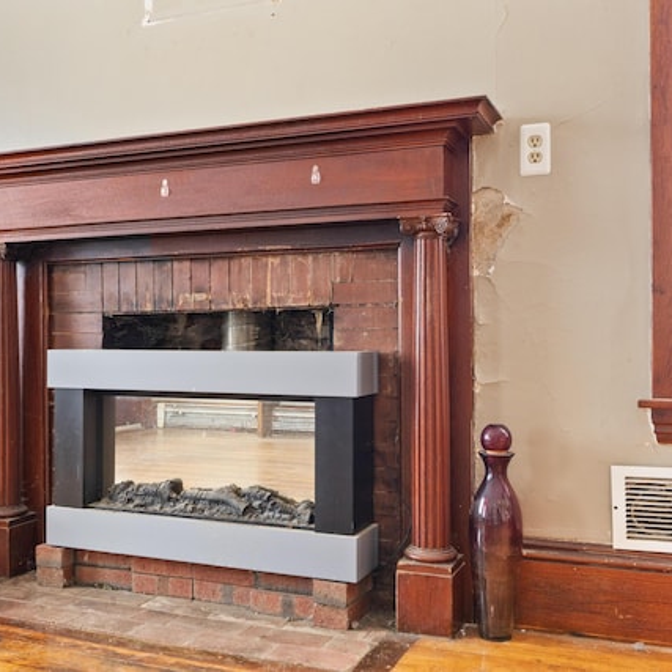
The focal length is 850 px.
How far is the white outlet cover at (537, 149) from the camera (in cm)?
252.1
